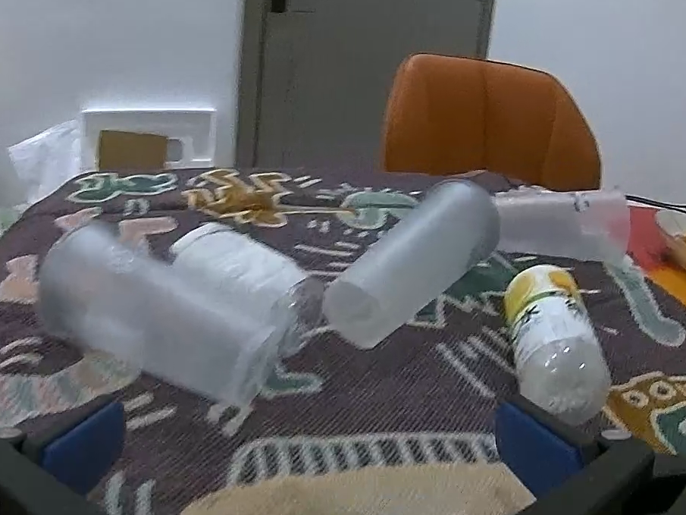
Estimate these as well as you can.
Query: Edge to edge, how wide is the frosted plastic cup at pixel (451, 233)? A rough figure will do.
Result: 0.06 metres
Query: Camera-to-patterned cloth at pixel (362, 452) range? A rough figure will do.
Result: 0.31 metres
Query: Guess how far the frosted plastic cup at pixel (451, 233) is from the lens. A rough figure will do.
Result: 0.45 metres
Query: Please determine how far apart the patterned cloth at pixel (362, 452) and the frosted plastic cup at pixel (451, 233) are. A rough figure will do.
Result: 0.21 metres
